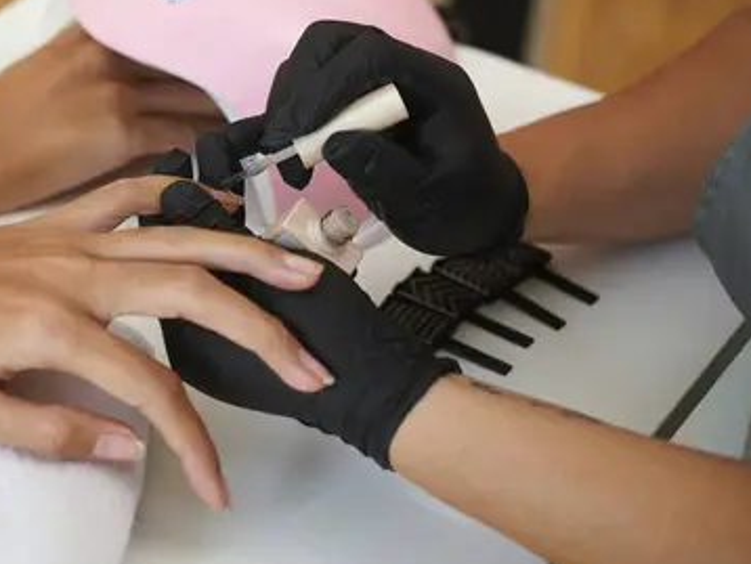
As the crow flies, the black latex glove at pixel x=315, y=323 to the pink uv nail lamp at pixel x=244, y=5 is 259 millimeters.
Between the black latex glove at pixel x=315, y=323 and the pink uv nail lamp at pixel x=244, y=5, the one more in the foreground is the black latex glove.
